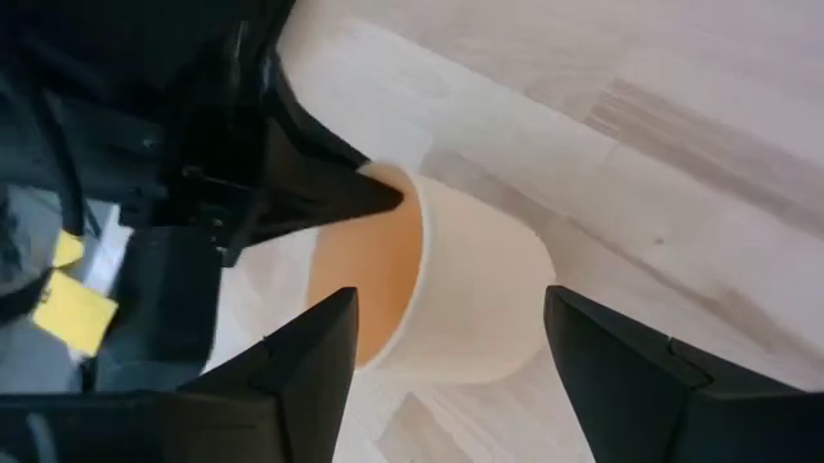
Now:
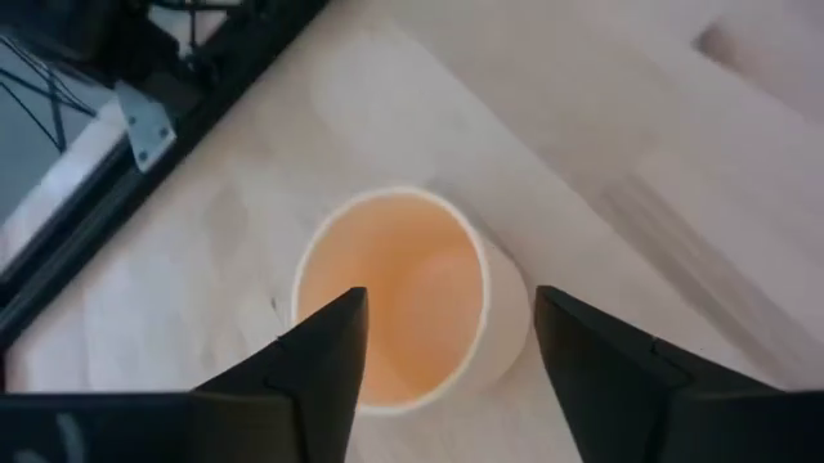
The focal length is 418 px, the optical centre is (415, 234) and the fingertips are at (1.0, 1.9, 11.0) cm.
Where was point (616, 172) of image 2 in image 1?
[602, 84]
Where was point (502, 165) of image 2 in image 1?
[491, 114]
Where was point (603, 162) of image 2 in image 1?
[586, 78]
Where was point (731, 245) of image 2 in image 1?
[742, 116]
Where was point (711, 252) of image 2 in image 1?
[723, 131]
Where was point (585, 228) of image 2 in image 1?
[588, 148]
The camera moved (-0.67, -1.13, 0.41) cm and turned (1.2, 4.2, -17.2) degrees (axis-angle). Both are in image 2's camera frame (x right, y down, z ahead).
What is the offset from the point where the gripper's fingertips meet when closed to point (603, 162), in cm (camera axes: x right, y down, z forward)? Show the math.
Match in image 1: (586, 78)
Lens distortion: small
Corrected for the turn = (586, 78) rotated by (-1.2, -4.2, 17.2) degrees = (586, 143)
Disparity in y = 143 − 162 = -19 px
Pixels from centre = 143 − 234 = -91 px
Depth = (focal length × move down − pixels from centre × move ahead) ÷ disparity = (418 × (-1.13) − (-91) × 0.41) ÷ (-19) = (-472.34 − (-37.31)) ÷ (-19) = -435.03 ÷ (-19) = 22.9 cm
Right of the camera = (x − centre x) × depth ÷ focal length = (603 − 415) × 22.9 ÷ 418 = 10.3 cm
Down from the camera = (y − centre y) × depth ÷ focal length = (162 − 234) × 22.9 ÷ 418 = -3.9 cm
From the fingertips = (right, down, depth) − fingertips = (10.3, -3.9, 22.9) − (1.0, 1.9, 11.0) = (9.3, -5.8, 11.9) cm
Would closing now pinch that exact spot? no
